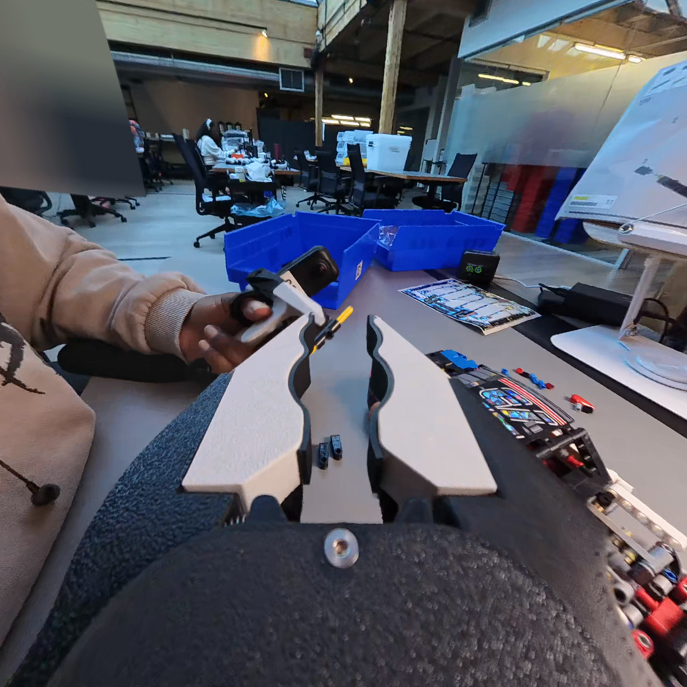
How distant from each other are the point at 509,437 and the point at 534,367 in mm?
372

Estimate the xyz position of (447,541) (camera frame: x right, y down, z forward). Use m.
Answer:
(0.018, 0.034, 0.050)

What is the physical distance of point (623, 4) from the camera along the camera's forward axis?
2.941 meters

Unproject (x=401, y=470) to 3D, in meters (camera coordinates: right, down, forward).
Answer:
(0.014, 0.029, 0.068)

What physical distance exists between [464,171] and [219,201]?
2856mm

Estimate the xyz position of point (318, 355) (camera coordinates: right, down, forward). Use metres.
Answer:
(-0.032, 0.016, 0.381)

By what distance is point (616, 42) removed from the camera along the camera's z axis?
3.254m

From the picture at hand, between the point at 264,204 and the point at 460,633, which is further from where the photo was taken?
the point at 264,204

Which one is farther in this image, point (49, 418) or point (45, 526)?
point (49, 418)

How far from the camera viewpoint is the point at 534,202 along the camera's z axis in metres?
4.286

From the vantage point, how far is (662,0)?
282.4 centimetres

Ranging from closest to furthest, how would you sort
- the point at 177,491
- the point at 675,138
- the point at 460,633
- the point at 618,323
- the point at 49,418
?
the point at 460,633 → the point at 177,491 → the point at 49,418 → the point at 675,138 → the point at 618,323

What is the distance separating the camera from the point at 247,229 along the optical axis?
531 mm

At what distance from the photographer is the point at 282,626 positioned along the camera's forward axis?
0.041m

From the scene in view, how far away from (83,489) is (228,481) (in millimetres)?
246

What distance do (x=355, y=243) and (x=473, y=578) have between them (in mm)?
482

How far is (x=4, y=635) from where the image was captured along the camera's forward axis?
0.151 m

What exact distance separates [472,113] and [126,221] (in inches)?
218.69

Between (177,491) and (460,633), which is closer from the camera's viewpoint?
(460,633)

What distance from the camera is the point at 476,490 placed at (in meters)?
0.063

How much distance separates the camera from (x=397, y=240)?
0.625 metres

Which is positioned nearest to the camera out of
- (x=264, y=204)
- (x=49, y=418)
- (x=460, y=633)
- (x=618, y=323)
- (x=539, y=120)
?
(x=460, y=633)

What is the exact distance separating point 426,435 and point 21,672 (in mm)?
80
